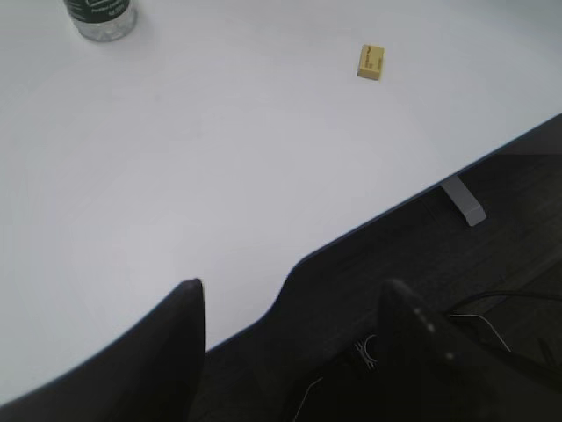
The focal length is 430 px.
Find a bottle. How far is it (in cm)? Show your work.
Position in the image: (104, 21)
Opposite edges: (74, 21), (135, 21)
Size in pixels = 135 - 74 = 61 px
Real size ≈ 5.5 cm
Depth = focal length * real size / size in pixels = 430 * 5.5 / 61 = 38.8 cm
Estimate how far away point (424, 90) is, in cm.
42.1
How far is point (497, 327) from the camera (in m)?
1.00
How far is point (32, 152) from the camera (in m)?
0.36
